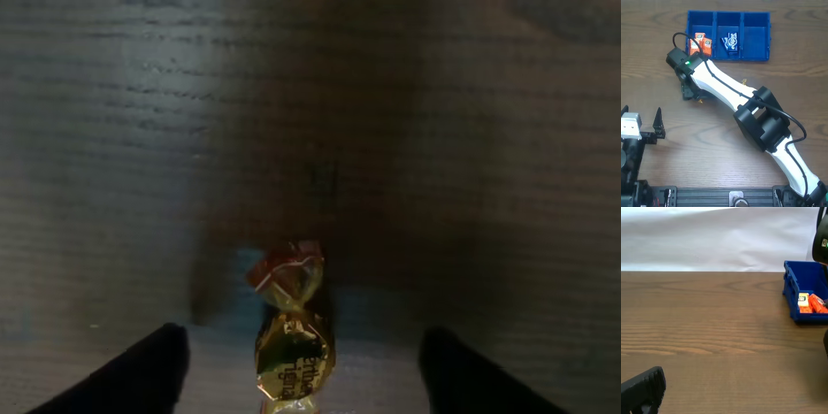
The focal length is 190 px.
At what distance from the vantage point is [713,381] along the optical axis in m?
0.279

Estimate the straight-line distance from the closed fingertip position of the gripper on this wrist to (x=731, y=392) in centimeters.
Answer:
18.3

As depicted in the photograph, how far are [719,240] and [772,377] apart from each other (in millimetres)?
435

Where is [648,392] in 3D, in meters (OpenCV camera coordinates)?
(-0.035, 0.038, 0.092)

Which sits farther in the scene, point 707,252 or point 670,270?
point 670,270

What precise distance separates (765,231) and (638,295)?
1.266ft

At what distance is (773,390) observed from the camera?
0.257 m

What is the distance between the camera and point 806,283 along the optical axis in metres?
0.465

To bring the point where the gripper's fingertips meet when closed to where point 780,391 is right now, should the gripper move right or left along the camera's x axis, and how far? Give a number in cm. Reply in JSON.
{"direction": "right", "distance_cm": 6.4}

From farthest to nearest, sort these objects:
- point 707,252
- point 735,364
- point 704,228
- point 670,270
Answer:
point 670,270 > point 707,252 > point 704,228 > point 735,364

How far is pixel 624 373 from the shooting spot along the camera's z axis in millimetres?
305

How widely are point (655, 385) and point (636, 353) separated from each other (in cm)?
26.7

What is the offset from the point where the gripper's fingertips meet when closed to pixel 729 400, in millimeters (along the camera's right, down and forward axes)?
(-7, 85, 156)

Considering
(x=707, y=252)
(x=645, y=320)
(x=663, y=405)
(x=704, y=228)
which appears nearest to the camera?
(x=663, y=405)

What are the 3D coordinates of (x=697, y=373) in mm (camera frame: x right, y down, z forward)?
(-39, 96, 293)

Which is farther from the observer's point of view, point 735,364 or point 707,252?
point 707,252

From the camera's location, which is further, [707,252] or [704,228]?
[707,252]

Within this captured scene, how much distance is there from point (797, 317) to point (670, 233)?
17.37 inches

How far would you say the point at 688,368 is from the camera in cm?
30.2

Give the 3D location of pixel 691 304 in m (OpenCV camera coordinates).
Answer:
(-0.076, -0.014, 0.458)

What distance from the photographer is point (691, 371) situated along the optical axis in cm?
29.6

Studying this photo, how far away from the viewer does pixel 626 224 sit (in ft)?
1.891

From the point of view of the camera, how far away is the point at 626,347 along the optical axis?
351mm

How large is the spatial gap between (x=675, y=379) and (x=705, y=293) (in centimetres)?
25.8

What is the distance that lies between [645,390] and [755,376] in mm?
214

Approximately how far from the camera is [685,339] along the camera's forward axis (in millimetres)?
358

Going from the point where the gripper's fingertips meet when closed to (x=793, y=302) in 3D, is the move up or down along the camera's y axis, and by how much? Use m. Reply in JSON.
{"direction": "up", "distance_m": 0.052}
